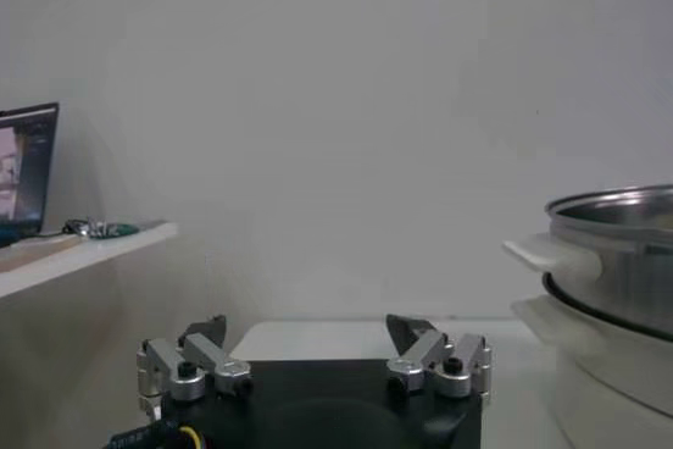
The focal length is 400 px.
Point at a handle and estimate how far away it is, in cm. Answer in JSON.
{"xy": [552, 256], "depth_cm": 31.2}
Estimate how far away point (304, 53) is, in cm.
68.4
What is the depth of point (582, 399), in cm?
32.6
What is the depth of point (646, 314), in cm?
26.5
